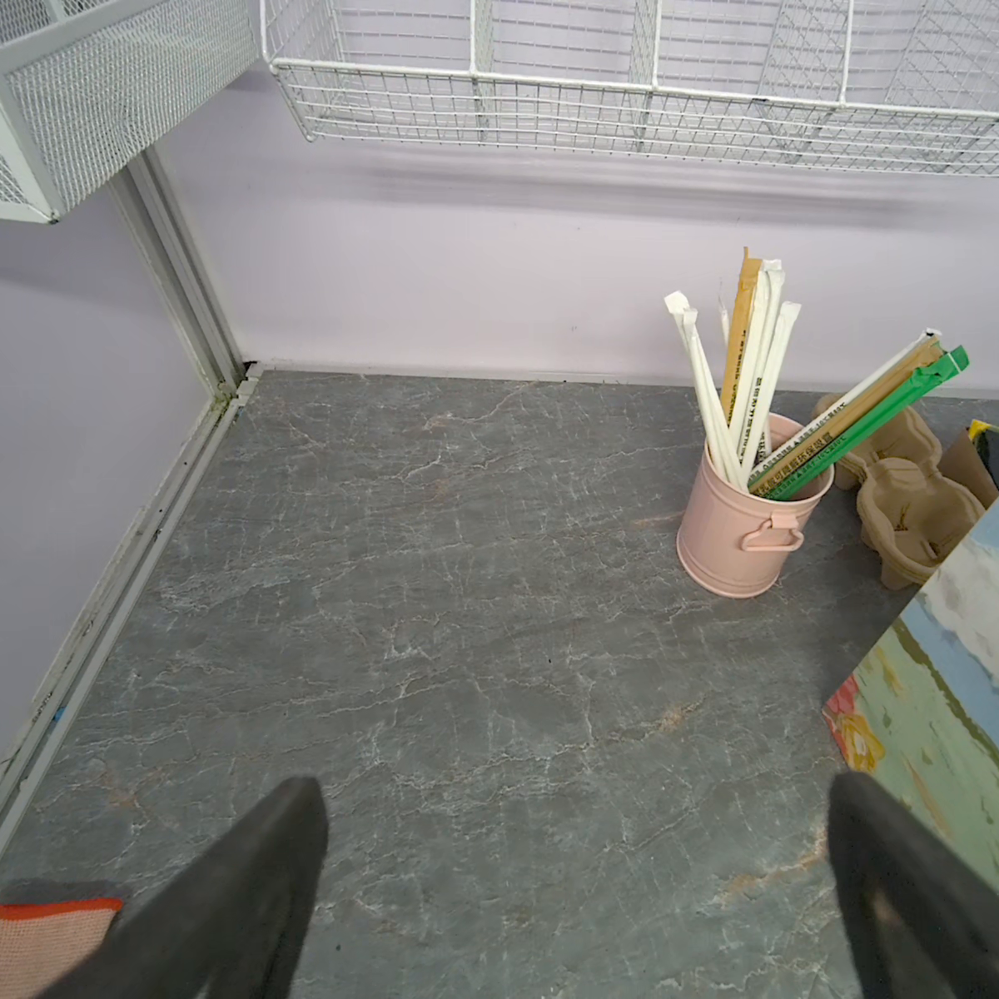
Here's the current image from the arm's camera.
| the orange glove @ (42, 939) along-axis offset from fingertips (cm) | 10.9 |
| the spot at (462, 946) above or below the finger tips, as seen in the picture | below |
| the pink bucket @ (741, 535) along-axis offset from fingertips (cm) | 29.8 |
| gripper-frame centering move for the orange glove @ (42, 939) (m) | left: 0.277, down: 0.245 |
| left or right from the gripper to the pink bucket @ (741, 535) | right |
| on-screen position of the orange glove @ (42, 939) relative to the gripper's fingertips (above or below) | below |
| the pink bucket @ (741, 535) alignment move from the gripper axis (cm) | right: 13.6, down: 12.7 |
